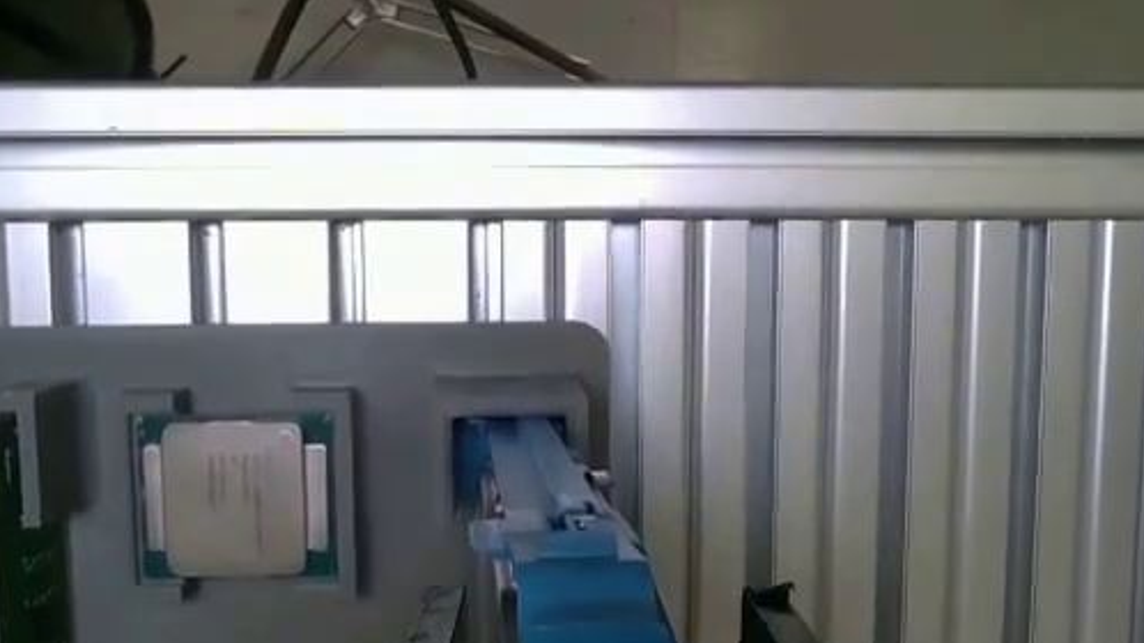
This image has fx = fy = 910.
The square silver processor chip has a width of 1.5 inches.
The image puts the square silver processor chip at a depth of 9.7 inches.
